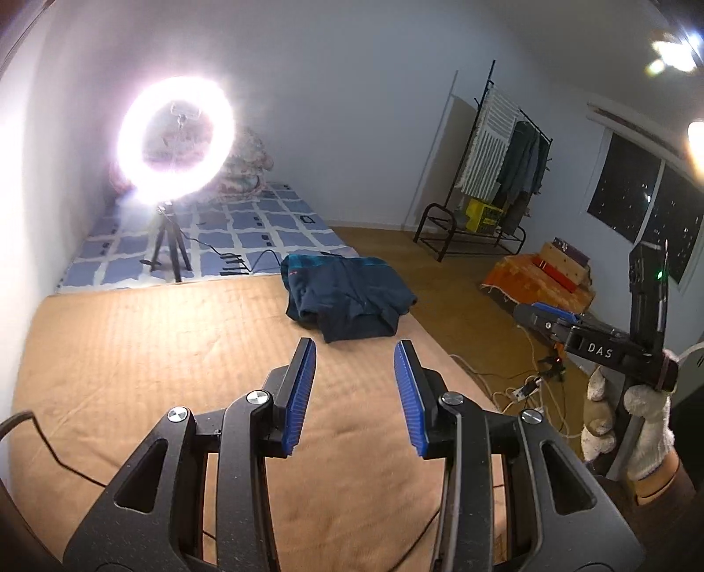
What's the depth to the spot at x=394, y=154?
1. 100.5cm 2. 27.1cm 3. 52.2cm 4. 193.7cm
4. 193.7cm
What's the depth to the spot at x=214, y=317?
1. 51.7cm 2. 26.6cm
1. 51.7cm
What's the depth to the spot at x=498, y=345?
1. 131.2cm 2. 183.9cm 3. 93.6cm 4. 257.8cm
1. 131.2cm
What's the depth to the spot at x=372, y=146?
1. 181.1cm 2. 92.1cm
1. 181.1cm
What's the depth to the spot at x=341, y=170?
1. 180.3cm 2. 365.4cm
1. 180.3cm
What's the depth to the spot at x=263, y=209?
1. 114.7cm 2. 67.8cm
1. 114.7cm
